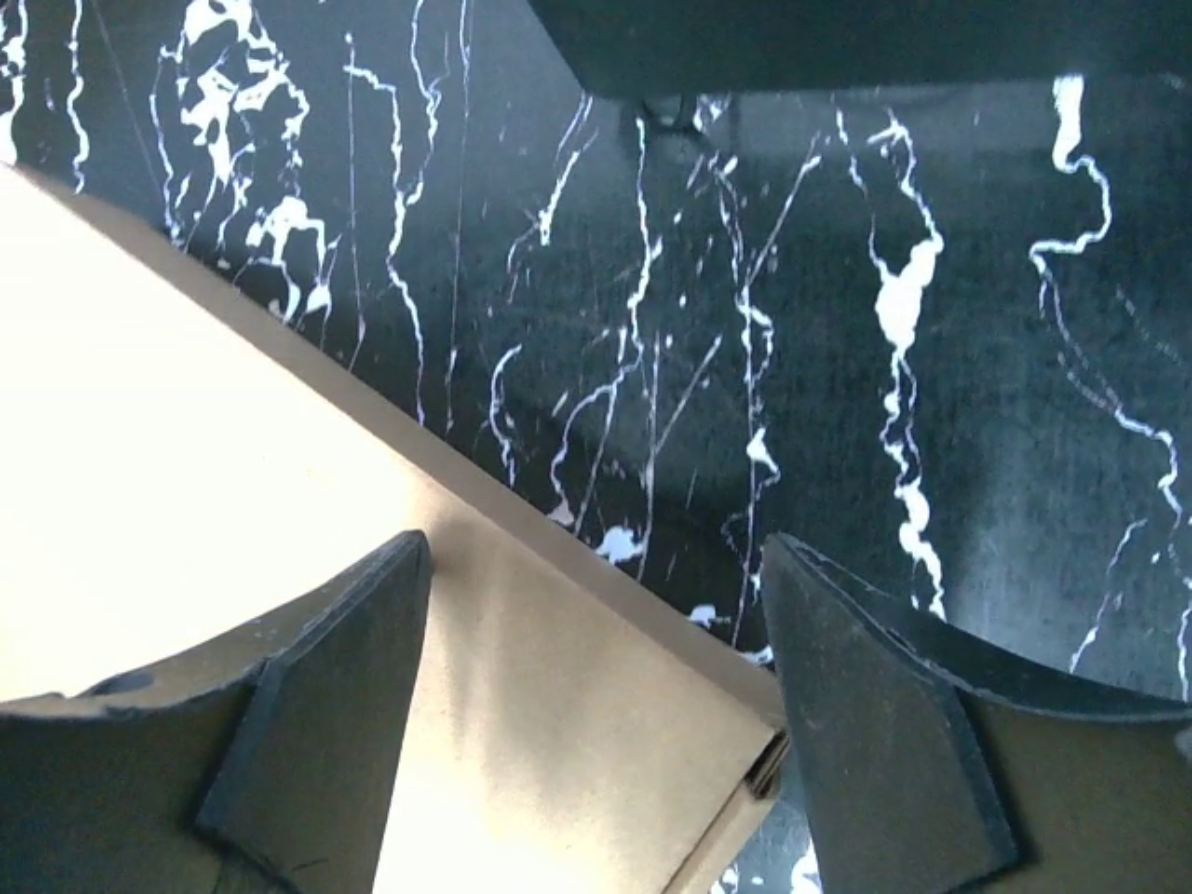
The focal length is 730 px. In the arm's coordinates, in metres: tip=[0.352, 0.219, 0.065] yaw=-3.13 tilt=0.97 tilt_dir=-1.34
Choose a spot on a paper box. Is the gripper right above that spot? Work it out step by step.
Paper box: pixel (196, 466)
Going straight down, the gripper lands at: (655, 537)
Error right in the picture ≈ -0.096 m
Error up in the picture ≈ 0.019 m
Picture right, in the arm's axes = (cos(yaw), sin(yaw)) = (cos(-3.13), sin(-3.13)) = (-1.000, -0.012)
Picture up, in the arm's axes = (-sin(yaw), cos(yaw)) = (0.012, -1.000)
Move = error right × picture right + error up × picture up = -0.096 × (-1.000, -0.012) + 0.019 × (0.012, -1.000) = (0.096, -0.018) m
Target = tip + move = (0.352, 0.219) + (0.096, -0.018) = (0.448, 0.201) m
Distance to move = √(0.096² + (-0.018)²) = 0.098 m
Lined up (within 0.02 m)? 0.098 ≥ 0.02, so no
